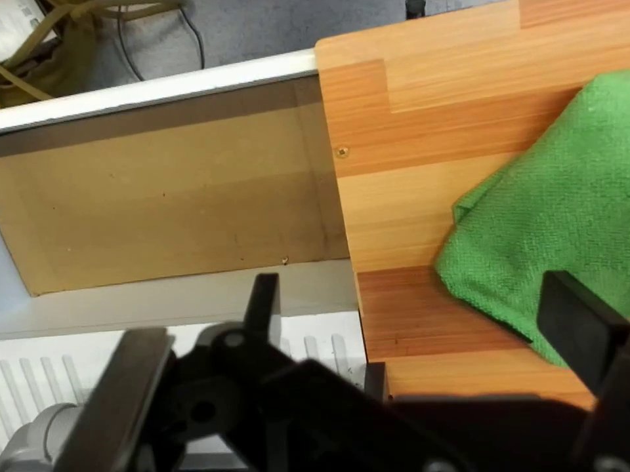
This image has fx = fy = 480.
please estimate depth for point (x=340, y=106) It's 0.269 metres away.
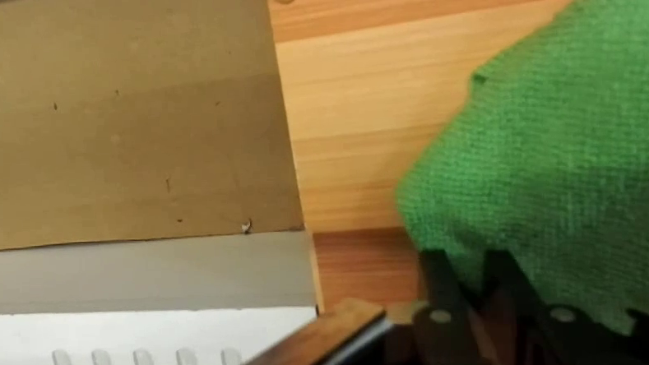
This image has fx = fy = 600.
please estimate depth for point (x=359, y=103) It's 0.182 metres away.
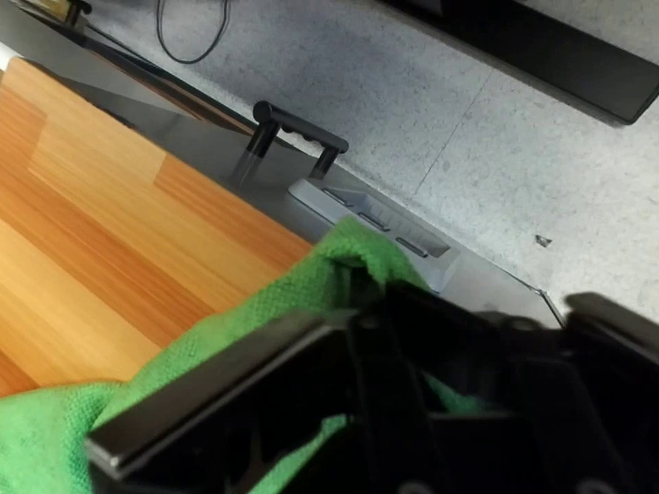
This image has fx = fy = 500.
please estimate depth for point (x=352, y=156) It's 0.788 metres away.
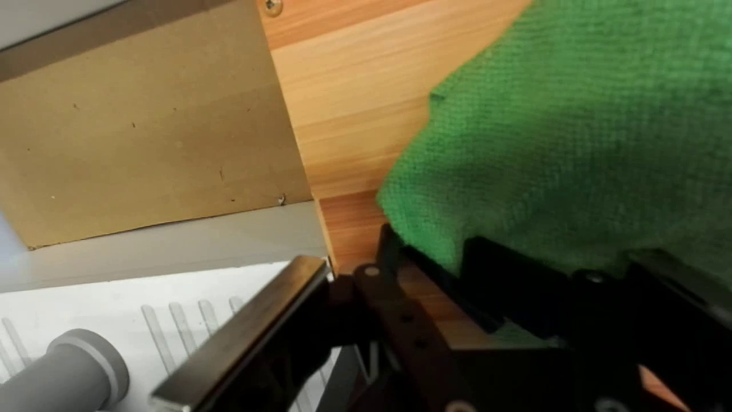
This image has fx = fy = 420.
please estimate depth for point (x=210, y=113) It's 0.280 metres away.
